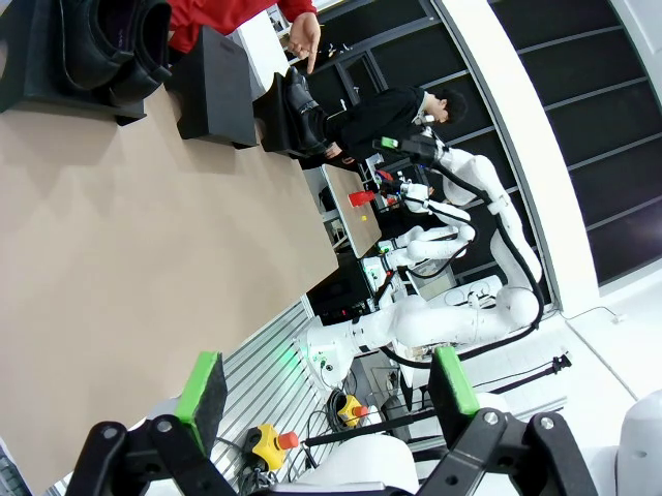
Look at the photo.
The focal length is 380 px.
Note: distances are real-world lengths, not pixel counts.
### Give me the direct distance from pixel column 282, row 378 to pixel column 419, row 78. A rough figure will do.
4.7 m

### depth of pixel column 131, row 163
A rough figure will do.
0.5 m

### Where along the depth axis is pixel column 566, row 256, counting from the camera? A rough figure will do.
4.0 m

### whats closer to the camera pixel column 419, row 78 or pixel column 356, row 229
pixel column 356, row 229

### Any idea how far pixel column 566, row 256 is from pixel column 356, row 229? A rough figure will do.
3.2 m

